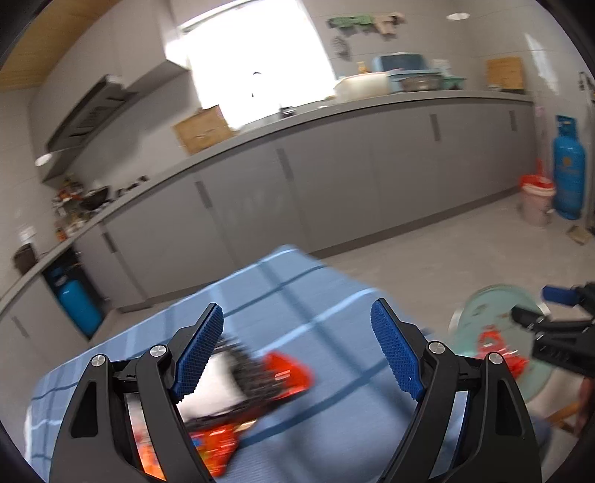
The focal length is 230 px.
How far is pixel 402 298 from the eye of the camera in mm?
861

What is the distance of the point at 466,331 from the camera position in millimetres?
328

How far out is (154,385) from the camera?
0.165ft

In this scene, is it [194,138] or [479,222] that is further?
[194,138]

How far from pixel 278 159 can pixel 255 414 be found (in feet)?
3.290

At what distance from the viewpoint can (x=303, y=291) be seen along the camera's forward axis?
1.097ft

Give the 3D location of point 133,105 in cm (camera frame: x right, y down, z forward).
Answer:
(-128.8, -110.4, 123.4)

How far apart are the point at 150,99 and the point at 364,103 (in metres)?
1.544

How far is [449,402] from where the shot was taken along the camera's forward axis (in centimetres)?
4.2

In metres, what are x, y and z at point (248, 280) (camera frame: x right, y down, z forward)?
(-0.083, 0.066, 0.405)

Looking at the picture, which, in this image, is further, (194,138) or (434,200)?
(194,138)

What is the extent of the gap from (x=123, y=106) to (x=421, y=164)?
2135 mm

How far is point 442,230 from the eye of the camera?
1125mm

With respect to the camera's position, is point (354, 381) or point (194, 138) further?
point (194, 138)

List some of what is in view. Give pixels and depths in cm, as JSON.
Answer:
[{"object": "blue-clothed desk", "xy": [335, 438], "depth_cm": 14.1}]

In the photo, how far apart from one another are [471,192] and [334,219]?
0.925 meters

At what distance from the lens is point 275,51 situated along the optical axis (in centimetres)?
119.2

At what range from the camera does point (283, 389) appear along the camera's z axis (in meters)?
0.184
